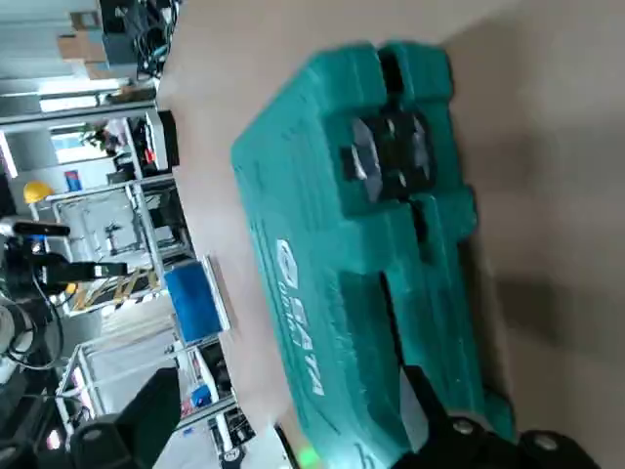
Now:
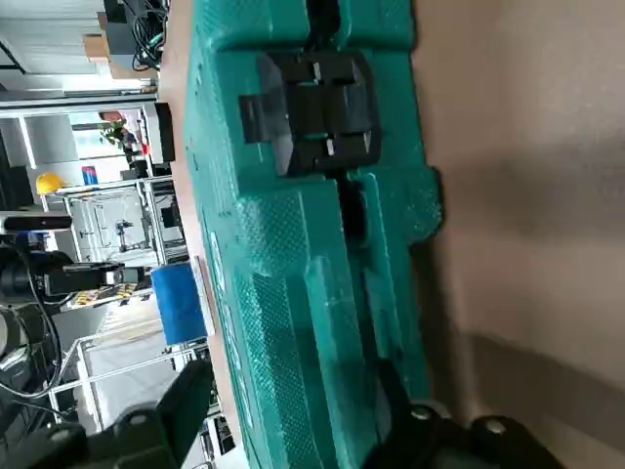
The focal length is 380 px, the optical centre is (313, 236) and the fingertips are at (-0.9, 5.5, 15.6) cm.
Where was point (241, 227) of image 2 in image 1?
[345, 240]
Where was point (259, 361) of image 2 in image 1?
[342, 337]
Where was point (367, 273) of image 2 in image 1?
[426, 266]
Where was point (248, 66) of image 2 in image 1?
[344, 125]
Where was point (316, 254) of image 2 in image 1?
[400, 257]
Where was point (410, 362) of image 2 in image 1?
[462, 328]
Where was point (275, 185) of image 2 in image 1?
[368, 209]
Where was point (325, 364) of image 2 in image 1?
[405, 335]
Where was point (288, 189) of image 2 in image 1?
[378, 212]
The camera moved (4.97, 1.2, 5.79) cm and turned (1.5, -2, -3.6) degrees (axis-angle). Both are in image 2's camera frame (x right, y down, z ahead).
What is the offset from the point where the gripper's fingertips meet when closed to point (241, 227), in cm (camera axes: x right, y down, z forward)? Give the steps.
Match in image 1: (345, 240)
Lens distortion: small
With the camera's turn undone = (345, 240) rotated by (-1.5, 2, 3.6) degrees = (358, 252)
Shift in x = 358 − 241 = 117 px
Pixels from centre = 358 − 313 = 45 px
Depth = (focal length × move right − pixels from centre × move ahead) / shift = (380 × 4.97 − 45 × 5.79) / 117 = (1888.6 − 260.55) / 117 = 1628.05 / 117 = 13.9 cm
Right of the camera = (x − centre x) × depth / focal length = (241 − 313) × 13.9 / 380 = -2.6 cm
Down from the camera = (y − centre y) × depth / focal length = (227 − 236) × 13.9 / 380 = -0.3 cm
Offset = (right, down, depth) − fingertips = (-2.6, -0.3, 13.9) − (-0.9, 5.5, 15.6) = (-1.7, -5.8, -1.7) cm
Between the fingers? no
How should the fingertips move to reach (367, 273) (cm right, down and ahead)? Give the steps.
Match in image 1: (426, 266)
Lens distortion: small
With the camera's turn undone = (426, 266) rotated by (-1.5, 2, 3.6) degrees = (438, 284)
Shift in x = 438 − 367 = 71 px
Pixels from centre = 438 − 313 = 125 px
Depth = (focal length × move right − pixels from centre × move ahead) / shift = (380 × 4.97 − 125 × 5.79) / 71 = (1888.6 − 723.75) / 71 = 1164.85 / 71 = 16.4 cm
Right of the camera = (x − centre x) × depth / focal length = (367 − 313) × 16.4 / 380 = 2.3 cm
Down from the camera = (y − centre y) × depth / focal length = (273 − 236) × 16.4 / 380 = 1.6 cm
Offset = (right, down, depth) − fingertips = (2.3, 1.6, 16.4) − (-0.9, 5.5, 15.6) = (3.2, -3.9, 0.8) cm
Between the fingers? no
